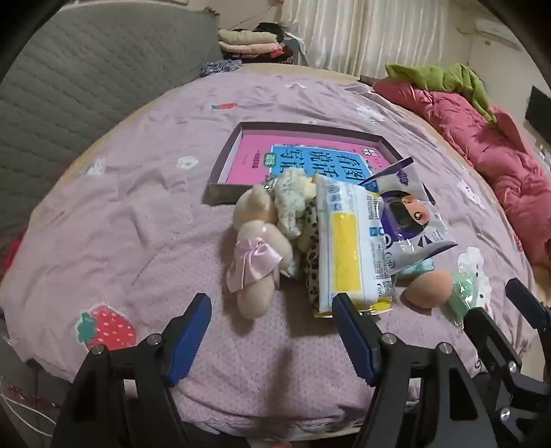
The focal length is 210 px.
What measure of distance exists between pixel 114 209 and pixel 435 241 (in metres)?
0.361

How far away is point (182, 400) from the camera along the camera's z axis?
4.83 inches

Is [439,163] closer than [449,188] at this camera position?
No

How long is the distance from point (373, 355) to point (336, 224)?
0.329ft

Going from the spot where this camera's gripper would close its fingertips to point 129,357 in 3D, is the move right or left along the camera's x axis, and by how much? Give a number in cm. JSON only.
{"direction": "left", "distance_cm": 5.7}

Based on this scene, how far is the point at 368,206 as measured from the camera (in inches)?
6.60

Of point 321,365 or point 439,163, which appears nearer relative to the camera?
point 321,365

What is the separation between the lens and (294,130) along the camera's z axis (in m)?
0.382

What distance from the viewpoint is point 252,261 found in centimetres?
14.8

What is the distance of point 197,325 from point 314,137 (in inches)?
15.90

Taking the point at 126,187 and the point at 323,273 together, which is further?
the point at 126,187

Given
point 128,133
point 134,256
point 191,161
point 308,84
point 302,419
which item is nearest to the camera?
point 302,419

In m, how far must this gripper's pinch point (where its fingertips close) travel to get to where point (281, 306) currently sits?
0.050

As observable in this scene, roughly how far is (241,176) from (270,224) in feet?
0.498

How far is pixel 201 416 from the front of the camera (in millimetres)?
117

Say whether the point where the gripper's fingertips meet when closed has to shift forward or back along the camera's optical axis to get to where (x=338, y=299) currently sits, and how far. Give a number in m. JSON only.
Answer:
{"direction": "back", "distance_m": 0.023}

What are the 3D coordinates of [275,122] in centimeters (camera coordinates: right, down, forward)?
(0.4, -23.3, 37.2)

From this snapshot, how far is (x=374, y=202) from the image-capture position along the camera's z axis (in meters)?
0.169

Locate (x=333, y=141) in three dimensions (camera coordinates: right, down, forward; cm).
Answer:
(12.4, -20.5, 38.8)

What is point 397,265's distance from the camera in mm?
163

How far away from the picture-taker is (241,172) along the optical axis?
0.294 meters

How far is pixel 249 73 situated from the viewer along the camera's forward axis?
0.757m

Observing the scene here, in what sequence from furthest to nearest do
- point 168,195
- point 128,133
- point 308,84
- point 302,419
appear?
point 308,84 > point 128,133 > point 168,195 > point 302,419

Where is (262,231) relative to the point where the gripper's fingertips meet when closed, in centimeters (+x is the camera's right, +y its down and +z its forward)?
(-0.8, -4.2, 2.8)

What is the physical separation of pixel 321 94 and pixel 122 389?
828mm

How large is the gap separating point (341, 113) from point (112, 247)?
0.592 m

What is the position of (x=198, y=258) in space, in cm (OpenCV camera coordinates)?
(-7.2, 1.8, 19.6)
